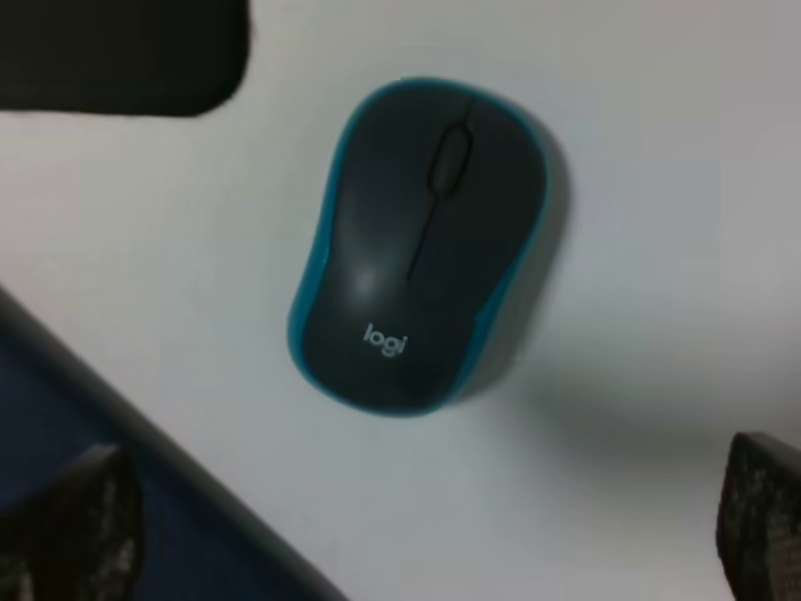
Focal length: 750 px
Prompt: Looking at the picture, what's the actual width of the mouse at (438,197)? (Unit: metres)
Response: 0.053 m

